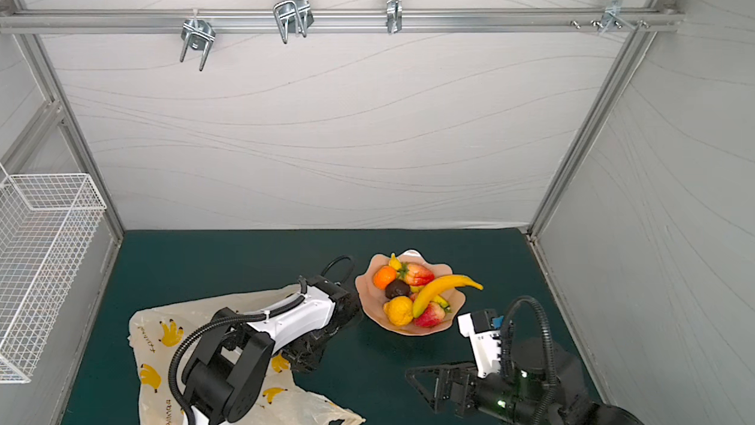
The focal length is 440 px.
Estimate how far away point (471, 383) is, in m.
0.597
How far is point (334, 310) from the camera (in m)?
0.730
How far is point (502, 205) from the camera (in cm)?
122.7
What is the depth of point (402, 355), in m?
1.016
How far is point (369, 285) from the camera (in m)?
1.083
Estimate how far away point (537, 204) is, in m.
1.233
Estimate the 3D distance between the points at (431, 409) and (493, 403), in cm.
8.0
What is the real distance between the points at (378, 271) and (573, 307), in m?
0.528
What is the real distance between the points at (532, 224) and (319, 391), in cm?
82.6
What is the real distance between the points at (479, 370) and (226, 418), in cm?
34.6
